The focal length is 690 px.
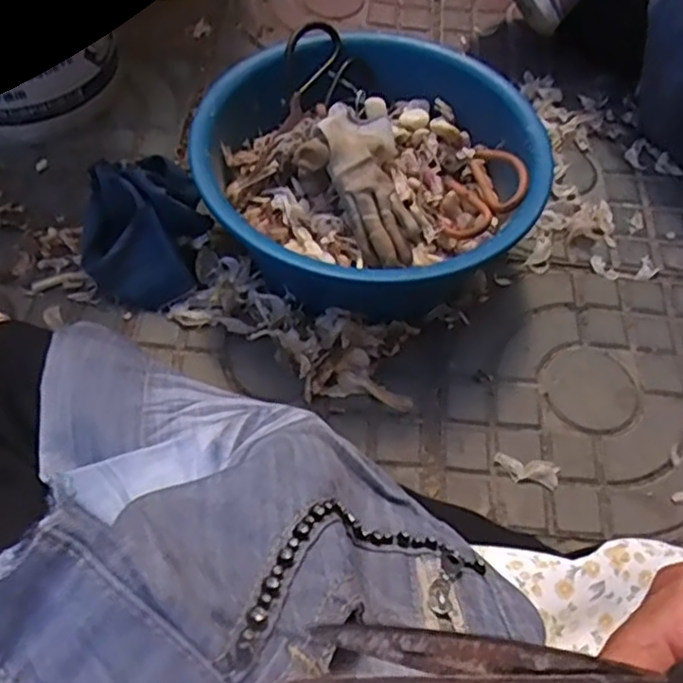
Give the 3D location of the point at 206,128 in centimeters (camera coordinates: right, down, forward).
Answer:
(-12.9, -20.4, 66.2)

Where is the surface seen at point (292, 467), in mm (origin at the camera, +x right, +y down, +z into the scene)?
(-18, 46, 254)

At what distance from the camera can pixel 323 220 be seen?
66.4cm

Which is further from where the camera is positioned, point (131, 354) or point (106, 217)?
point (106, 217)

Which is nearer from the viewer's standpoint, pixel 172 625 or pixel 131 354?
pixel 172 625

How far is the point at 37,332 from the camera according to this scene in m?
0.565

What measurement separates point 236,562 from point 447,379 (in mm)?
486

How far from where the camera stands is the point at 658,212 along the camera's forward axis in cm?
79.6

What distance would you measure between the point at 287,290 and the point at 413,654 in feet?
1.694

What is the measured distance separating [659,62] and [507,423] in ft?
1.454

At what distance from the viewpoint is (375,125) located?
28.41 inches

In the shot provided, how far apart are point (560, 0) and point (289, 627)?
83.4cm

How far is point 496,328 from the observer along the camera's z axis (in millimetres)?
710

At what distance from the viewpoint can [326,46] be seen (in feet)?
2.408

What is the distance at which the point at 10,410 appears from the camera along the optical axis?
0.508 meters

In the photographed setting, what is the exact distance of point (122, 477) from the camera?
42.4cm

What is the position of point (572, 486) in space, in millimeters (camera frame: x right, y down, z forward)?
(209, 131, 625)

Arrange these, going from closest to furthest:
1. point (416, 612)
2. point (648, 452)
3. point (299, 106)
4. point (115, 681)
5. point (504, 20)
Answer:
point (115, 681)
point (416, 612)
point (648, 452)
point (299, 106)
point (504, 20)

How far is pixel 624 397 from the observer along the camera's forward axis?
0.670m

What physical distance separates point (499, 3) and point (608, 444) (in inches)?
25.81

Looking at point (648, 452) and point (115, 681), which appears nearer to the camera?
point (115, 681)

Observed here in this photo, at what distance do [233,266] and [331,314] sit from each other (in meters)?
0.126

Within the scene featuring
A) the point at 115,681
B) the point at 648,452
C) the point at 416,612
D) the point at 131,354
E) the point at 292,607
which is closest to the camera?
the point at 115,681
